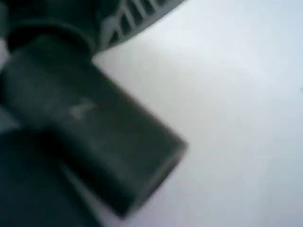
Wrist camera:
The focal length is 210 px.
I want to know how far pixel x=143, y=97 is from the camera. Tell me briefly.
Depth: 13.3 centimeters.

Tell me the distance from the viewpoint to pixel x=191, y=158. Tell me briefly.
Depth: 15.5 centimeters.

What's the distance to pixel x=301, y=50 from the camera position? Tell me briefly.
Somewhere near 11.4 centimeters.

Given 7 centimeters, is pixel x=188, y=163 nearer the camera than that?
No.

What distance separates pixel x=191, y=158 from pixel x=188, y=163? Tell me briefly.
0.5 centimeters or so.

